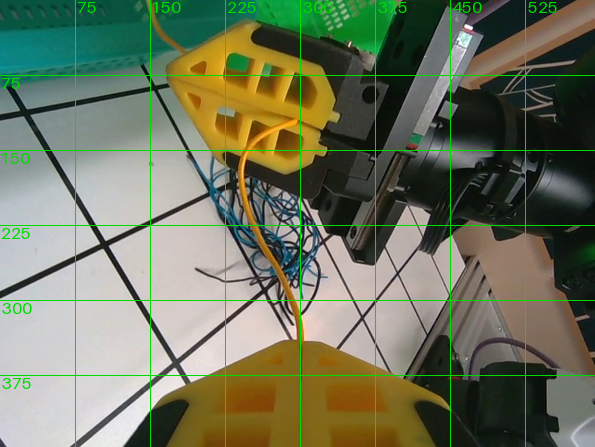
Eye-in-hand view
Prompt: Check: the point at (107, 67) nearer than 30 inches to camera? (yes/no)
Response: Yes

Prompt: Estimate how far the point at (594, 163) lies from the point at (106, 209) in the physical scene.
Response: 11.2 inches

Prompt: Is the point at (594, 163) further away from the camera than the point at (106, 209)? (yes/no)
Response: No

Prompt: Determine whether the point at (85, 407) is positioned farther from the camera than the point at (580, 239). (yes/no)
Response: Yes

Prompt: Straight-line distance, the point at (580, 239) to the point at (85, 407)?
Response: 11.4 inches

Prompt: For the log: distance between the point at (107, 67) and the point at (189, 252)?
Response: 6.0 inches

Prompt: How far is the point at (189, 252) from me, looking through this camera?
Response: 11.7 inches

